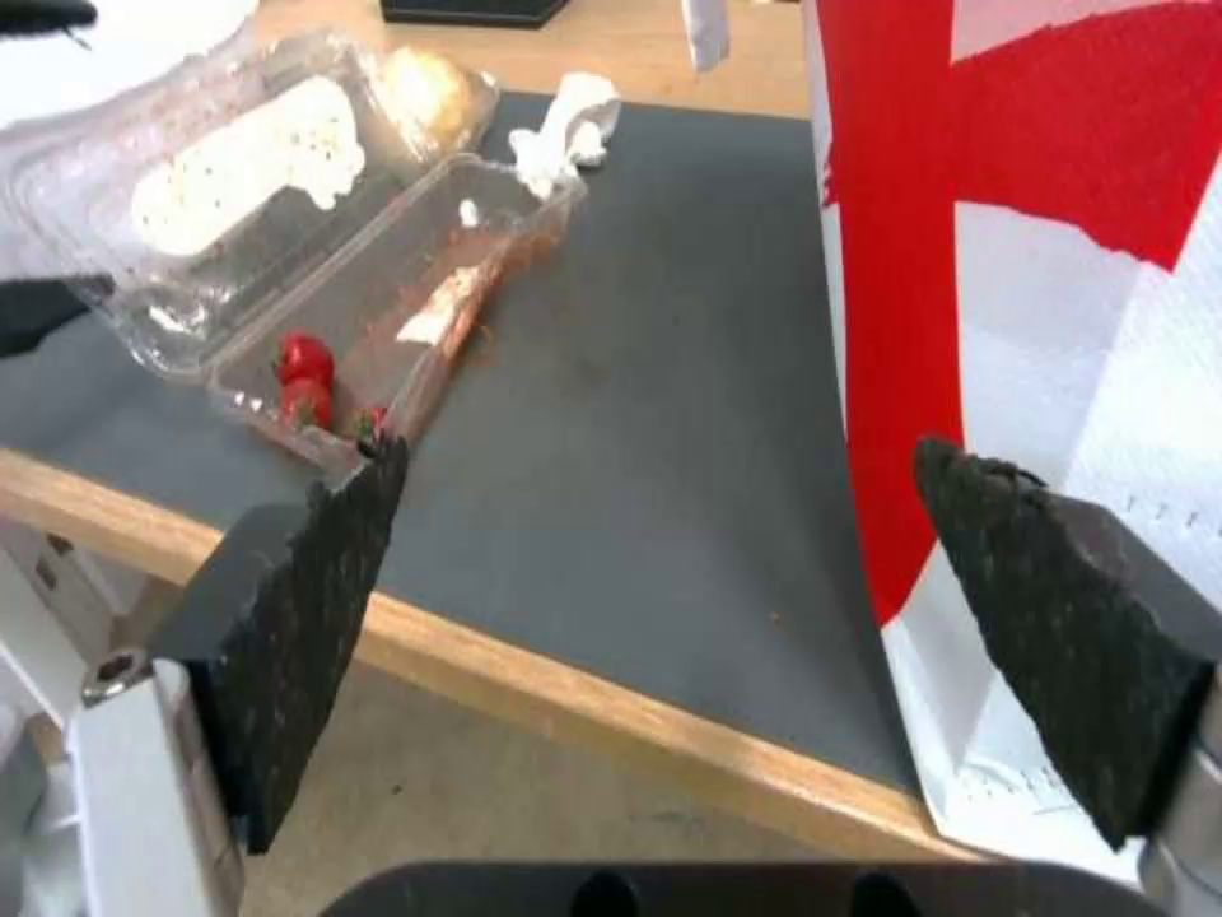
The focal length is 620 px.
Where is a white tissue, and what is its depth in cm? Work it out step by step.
Position in the image: (570, 138)
Edges: (523, 182), (614, 89)
Size in pixels = √((614 − 523)² + (182 − 89)²) = 130 px
Actual size ≈ 8.8 cm
Depth = focal length × actual size ÷ size in pixels = 620 × 8.8 ÷ 130 = 42.0 cm
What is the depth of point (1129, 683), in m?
0.076
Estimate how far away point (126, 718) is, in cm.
6.3
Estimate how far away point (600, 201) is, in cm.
43.3
